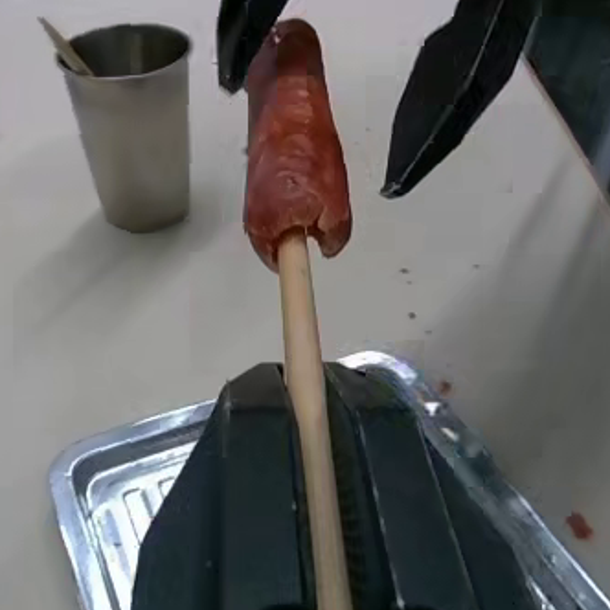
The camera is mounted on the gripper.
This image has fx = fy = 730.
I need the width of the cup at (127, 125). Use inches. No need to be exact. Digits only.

2

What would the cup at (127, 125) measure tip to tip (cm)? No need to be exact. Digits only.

10

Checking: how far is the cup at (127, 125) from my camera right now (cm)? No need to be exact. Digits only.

33

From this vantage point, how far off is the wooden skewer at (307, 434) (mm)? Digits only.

79

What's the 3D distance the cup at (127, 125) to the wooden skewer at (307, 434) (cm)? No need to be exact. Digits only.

28

